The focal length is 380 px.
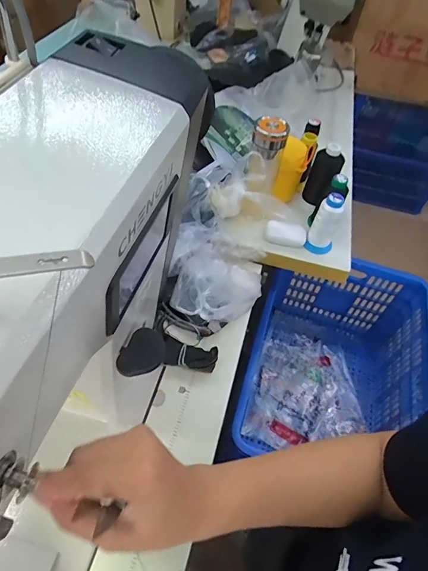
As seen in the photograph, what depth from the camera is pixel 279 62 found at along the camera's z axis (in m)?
1.109

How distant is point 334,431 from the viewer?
103.3 cm

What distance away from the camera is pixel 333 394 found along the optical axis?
1.078 metres

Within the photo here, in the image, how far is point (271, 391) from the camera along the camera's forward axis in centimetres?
107.3

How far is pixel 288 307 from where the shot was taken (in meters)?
1.254

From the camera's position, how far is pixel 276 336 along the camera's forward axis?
1190mm

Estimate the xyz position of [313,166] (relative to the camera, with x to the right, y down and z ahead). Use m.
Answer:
(0.209, -0.250, 0.788)

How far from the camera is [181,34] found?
1.376 meters

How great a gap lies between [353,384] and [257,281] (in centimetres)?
61.2

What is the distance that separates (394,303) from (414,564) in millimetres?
969

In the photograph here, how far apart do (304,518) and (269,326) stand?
0.900 metres

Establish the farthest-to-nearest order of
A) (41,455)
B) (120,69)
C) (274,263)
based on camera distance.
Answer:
1. (274,263)
2. (41,455)
3. (120,69)

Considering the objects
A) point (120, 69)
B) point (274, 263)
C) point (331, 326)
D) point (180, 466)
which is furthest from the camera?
point (331, 326)

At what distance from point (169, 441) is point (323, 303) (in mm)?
775

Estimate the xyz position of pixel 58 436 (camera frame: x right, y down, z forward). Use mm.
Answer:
(-215, 210, 520)

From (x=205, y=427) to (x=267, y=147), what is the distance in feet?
1.595

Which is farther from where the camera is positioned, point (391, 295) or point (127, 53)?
point (391, 295)

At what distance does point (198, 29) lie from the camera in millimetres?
1205

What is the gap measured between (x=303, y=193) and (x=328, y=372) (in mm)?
567

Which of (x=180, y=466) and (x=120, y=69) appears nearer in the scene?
(x=180, y=466)

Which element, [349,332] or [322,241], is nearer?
[322,241]

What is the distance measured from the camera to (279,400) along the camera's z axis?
1.060 m

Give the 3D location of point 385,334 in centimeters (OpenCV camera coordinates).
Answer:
(54.3, 15.5, 118.9)
